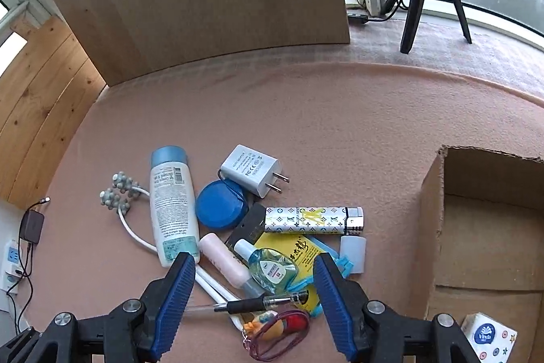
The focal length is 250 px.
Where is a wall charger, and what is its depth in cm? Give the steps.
Location: (255, 170)
Edges: (228, 156), (276, 182)
Size in pixels = sqrt((276 - 228)**2 + (182 - 156)**2) = 55 px
Actual size ~ 5.2 cm
Depth = focal length * actual size / size in pixels = 250 * 5.2 / 55 = 23.6 cm
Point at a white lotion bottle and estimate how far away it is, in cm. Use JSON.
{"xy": [174, 221], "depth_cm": 22.6}
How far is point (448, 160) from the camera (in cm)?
13.8
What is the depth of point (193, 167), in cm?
28.5
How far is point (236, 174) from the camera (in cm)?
22.9
